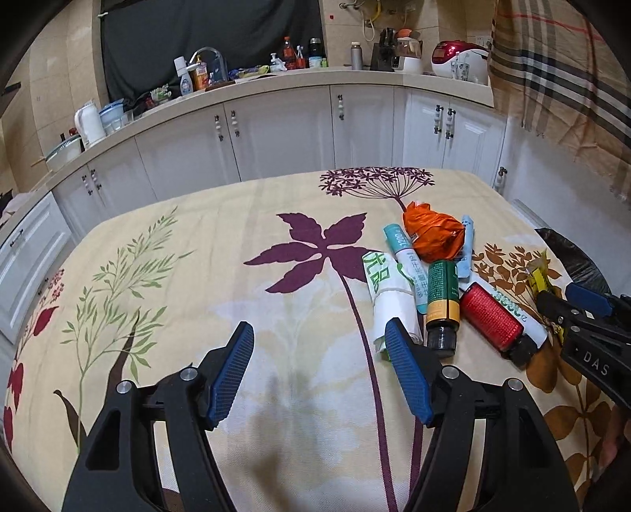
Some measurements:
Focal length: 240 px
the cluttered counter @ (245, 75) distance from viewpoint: 105 cm
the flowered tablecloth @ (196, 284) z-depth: 20 cm
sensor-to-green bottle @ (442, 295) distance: 14 cm
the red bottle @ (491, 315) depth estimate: 13 cm
